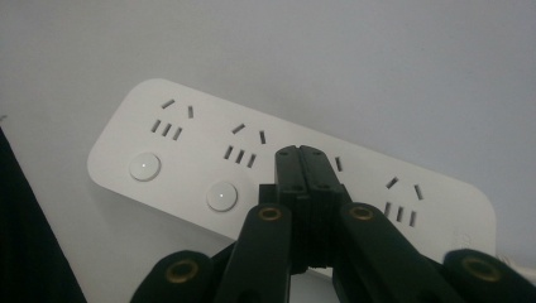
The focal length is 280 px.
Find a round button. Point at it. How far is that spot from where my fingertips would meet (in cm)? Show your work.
Where the fingertips would meet: pixel (289, 167), depth ≈ 11.2 cm
Round button: pixel (144, 164), depth ≈ 13.7 cm
Ahead = object depth - fingertip depth = 13.7 - 11.2 = 2.5 cm
Right of the fingertips ≈ -7.0 cm
Down from the fingertips ≈ 0.0 cm
Straight-line distance = √(ahead² + right² + down²) = √(2.5² + (-7.0)² + 0.0²) = 7.4 cm
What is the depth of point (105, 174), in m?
0.136
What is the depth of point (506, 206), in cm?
16.9
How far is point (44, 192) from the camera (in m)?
0.162
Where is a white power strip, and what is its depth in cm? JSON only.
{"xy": [186, 147], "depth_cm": 14.3}
